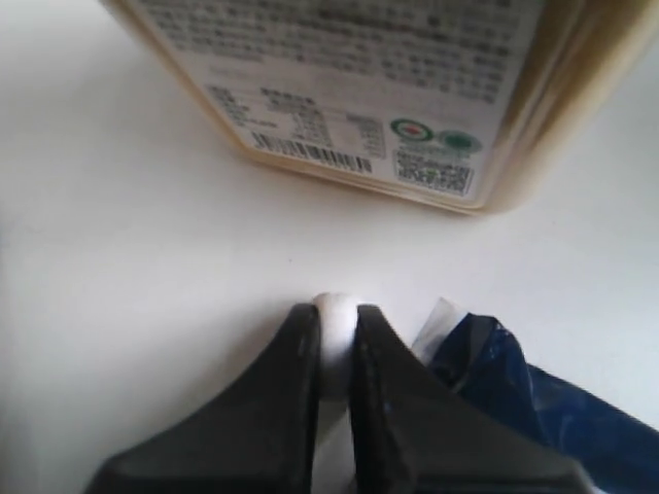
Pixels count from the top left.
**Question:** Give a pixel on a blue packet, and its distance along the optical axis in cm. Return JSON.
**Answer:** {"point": [514, 400], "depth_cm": 10}

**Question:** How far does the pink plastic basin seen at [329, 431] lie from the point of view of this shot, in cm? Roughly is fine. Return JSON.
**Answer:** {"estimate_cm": null}

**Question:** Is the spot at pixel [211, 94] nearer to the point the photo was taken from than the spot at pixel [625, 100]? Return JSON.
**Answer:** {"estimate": true}

